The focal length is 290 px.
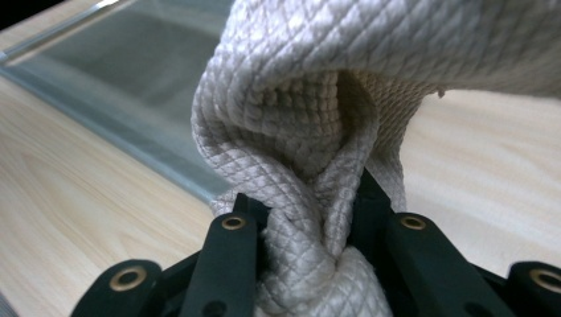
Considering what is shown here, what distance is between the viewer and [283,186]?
0.244ft

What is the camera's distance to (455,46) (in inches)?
1.81

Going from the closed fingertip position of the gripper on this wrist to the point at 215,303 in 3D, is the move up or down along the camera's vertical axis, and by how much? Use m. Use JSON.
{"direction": "down", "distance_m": 0.018}

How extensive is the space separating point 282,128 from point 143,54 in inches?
13.12

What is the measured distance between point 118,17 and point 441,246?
1.632 feet

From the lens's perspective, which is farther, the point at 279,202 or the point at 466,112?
the point at 466,112

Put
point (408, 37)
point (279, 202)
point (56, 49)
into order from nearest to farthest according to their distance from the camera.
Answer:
1. point (408, 37)
2. point (279, 202)
3. point (56, 49)

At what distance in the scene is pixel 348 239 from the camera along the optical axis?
7.6 centimetres

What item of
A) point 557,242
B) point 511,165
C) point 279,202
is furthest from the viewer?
point 511,165

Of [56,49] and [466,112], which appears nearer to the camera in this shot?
[466,112]

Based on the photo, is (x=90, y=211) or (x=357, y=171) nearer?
(x=357, y=171)

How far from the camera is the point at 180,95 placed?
28.1 centimetres

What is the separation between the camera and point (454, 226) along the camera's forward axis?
175 millimetres

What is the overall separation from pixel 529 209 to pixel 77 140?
351mm

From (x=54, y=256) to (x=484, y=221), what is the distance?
0.277 metres

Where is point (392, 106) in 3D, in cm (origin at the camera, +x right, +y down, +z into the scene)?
(4.3, -2.0, 11.0)

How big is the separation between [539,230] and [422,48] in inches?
7.35

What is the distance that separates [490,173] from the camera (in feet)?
0.639

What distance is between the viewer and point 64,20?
0.434 meters

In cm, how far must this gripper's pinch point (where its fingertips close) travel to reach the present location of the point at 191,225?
11.3

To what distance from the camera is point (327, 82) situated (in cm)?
7.0

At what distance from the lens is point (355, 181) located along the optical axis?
0.256 ft

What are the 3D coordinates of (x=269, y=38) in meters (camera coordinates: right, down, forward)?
(-0.002, -0.024, 0.057)

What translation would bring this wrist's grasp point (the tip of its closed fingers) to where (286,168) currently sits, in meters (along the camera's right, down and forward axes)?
(-0.007, -0.004, -0.034)

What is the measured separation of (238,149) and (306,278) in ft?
0.117

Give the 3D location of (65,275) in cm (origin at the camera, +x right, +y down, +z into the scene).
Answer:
(-13.6, 7.5, 18.1)

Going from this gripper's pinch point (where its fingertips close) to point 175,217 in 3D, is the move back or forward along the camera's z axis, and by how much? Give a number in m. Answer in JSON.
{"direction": "forward", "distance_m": 0.086}
